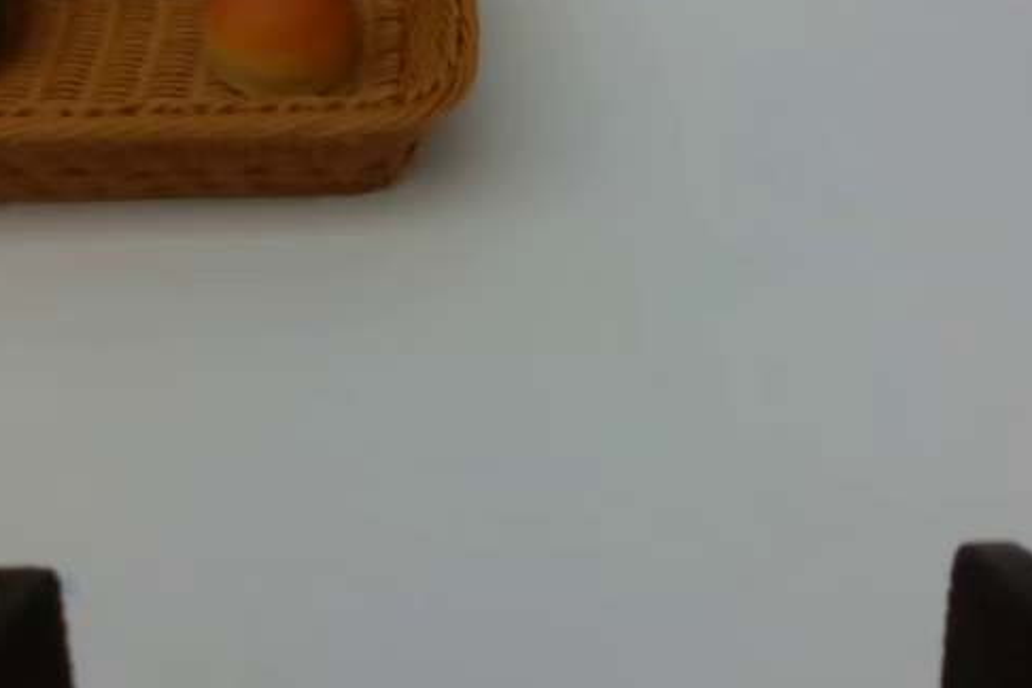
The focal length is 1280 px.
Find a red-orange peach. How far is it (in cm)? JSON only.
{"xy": [283, 30], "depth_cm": 54.1}
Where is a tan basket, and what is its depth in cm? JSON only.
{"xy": [109, 32], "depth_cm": 61.0}
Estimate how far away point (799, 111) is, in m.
0.573
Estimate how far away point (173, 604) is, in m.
0.411
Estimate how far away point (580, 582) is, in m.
0.411
